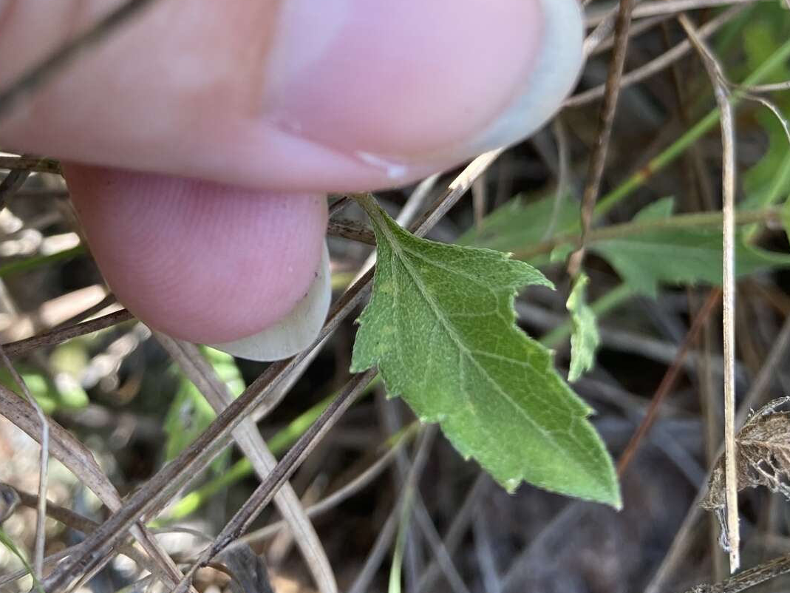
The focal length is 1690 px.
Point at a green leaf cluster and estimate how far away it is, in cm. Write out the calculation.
Pixel: (624, 244)
Edges: (482, 223), (785, 262)
Size in pixels = sqrt((785 - 482)^2 + (262 - 223)^2) = 305 px
Actual size ≈ 2.7 cm
Distance = focal length * actual size / size in pixels = 1690 * 2.7 / 305 = 15.0 cm
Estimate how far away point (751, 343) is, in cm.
17.0
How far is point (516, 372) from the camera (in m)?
0.11
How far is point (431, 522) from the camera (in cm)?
16.0
